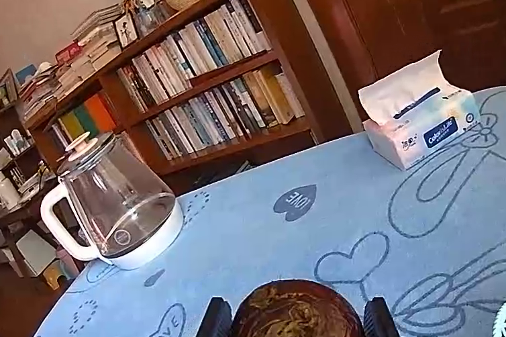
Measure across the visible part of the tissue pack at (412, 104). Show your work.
Physical span: about 10.5 cm
Opposite edges: (392, 73), (440, 147)
Apparent span = sqrt((440 - 392)^2 + (147 - 73)^2) = 88 px
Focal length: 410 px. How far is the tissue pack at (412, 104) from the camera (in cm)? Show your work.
Distance from the camera = focal length * physical span / apparent span = 410 * 10.5 / 88 = 48.9 cm
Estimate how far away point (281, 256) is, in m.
0.446
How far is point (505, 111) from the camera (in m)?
0.467
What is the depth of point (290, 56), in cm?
127.2
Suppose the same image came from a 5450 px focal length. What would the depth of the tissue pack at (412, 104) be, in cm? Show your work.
Distance from the camera = focal length * physical span / apparent span = 5450 * 10.5 / 88 = 650.3 cm
